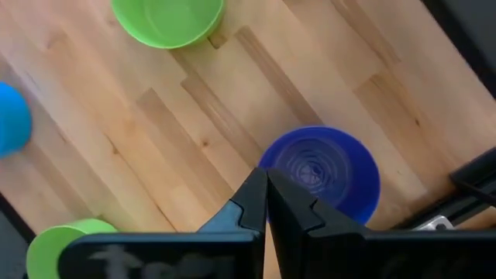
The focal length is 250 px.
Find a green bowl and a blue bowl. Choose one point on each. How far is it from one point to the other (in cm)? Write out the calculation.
Green bowl: pixel (167, 23), depth ~ 28.4 cm
Blue bowl: pixel (16, 124), depth ~ 30.5 cm
Gap across the image ~ 22.2 cm
Depth gap = 30.5 - 28.4 = 2.1 cm
Total distance = sqrt(gap across the image**2 + depth gap**2) = sqrt(22.2**2 + 2.1**2) = 22.3 cm
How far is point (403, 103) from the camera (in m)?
0.259
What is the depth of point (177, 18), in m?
0.282
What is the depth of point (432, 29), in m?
0.246
